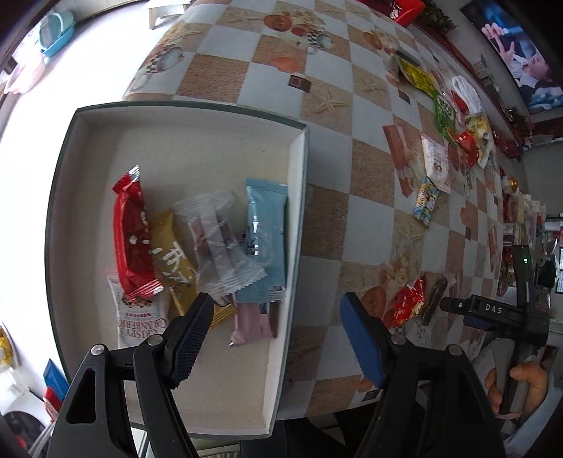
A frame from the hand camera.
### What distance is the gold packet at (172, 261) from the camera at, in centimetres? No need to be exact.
Somewhere near 14 cm.

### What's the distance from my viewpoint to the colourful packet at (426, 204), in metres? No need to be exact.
Approximately 0.22 m.

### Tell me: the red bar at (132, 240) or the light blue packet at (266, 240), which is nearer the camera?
The red bar is nearer the lens.

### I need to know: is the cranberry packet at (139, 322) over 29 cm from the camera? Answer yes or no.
no

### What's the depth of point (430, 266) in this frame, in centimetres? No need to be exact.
About 24 cm from the camera.

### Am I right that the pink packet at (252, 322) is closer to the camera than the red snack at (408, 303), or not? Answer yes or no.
yes

